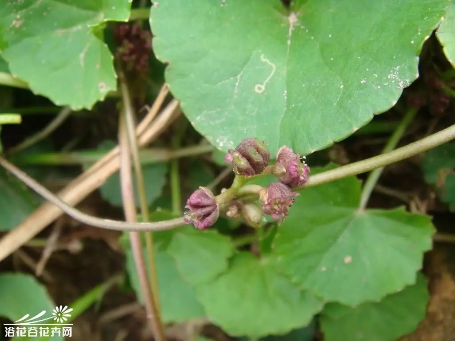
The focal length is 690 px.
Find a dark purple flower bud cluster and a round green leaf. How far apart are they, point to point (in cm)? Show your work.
Dark purple flower bud cluster: pixel (269, 196), depth ≈ 6.0 cm
Round green leaf: pixel (350, 244), depth ≈ 7.5 cm
Difference across the image ≈ 1.1 cm
Depth difference = 7.5 - 6.0 = 1.5 cm
Straight-line distance = √(difference across the image² + depth difference²) = √(1.1² + 1.5²) = 1.9 cm
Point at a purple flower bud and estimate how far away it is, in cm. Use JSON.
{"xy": [249, 157], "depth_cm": 5.9}
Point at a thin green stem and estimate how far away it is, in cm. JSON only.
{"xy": [140, 185], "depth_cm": 8.1}
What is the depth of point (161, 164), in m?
0.09
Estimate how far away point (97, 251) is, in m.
0.10
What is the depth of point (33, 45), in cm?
7.5
